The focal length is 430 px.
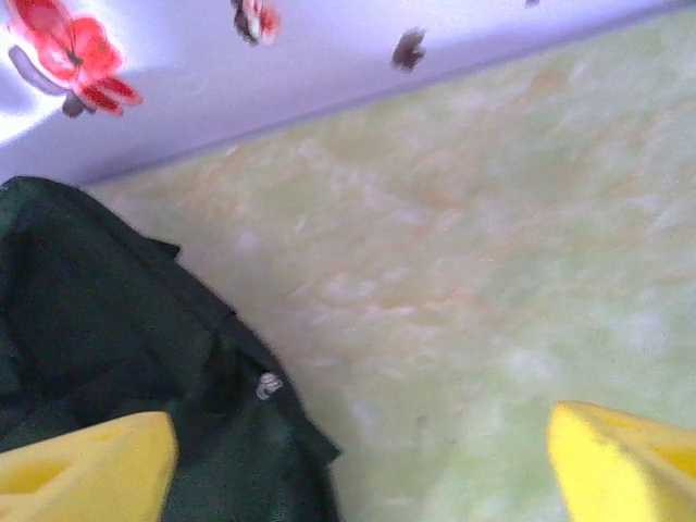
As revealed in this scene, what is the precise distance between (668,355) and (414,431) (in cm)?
16.9

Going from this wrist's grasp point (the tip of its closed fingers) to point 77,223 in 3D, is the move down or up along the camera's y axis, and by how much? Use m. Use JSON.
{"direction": "up", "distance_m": 0.063}

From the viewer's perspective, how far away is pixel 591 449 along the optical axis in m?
0.079

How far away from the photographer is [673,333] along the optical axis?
273 millimetres

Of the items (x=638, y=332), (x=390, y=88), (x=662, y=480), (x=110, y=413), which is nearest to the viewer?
(x=662, y=480)

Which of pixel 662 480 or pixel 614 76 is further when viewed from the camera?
pixel 614 76

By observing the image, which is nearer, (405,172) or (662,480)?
(662,480)

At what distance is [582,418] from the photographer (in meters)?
0.082

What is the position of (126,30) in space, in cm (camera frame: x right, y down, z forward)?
(-18.1, -18.6, 33.8)

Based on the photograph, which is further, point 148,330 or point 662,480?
point 148,330

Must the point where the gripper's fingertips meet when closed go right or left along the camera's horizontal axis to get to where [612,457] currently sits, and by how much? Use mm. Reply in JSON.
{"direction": "right", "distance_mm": 44}

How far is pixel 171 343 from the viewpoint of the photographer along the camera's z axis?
0.849ft

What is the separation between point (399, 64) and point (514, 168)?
0.158 meters

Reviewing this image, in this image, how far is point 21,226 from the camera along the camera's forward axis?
30.1 centimetres

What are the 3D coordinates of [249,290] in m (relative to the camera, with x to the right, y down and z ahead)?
(-0.083, 0.024, 0.346)

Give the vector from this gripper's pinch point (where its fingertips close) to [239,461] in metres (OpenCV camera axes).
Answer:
(-0.062, 0.071, 0.133)

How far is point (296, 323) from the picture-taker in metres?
0.326

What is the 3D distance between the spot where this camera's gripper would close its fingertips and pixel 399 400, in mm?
204

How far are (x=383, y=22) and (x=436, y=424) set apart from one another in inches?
13.21

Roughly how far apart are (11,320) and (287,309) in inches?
7.25

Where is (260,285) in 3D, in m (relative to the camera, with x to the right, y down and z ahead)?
(-0.074, 0.019, 0.347)

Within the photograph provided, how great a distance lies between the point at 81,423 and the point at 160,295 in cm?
8.3

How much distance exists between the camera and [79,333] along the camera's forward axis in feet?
0.902

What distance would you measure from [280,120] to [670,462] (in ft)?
1.397

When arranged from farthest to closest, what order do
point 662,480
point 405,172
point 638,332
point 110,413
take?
point 405,172 → point 638,332 → point 110,413 → point 662,480

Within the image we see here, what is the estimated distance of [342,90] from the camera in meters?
0.425

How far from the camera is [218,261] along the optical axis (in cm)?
36.6
